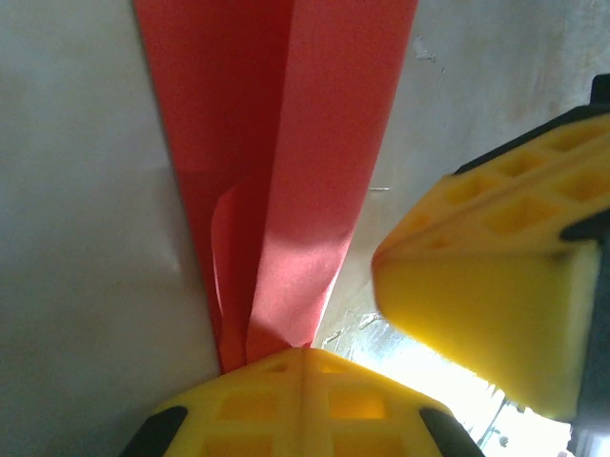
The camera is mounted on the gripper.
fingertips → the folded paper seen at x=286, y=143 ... 0.056 metres
